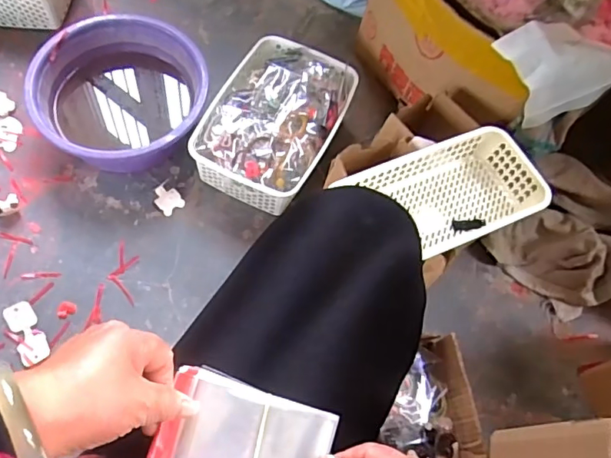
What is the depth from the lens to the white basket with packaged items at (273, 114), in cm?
89.4
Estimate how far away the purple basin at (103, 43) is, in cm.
89.5
